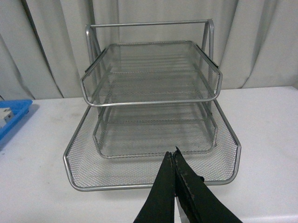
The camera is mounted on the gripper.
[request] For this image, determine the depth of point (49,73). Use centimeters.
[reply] It's 63 centimeters away.
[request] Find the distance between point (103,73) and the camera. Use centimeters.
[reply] I'd say 50 centimeters.
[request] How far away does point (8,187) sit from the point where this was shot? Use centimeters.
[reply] 38 centimeters, roughly.
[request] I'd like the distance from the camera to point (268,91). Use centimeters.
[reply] Roughly 67 centimeters.
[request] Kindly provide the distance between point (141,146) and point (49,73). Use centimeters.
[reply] Close to 42 centimeters.
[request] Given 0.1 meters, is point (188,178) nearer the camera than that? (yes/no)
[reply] Yes.
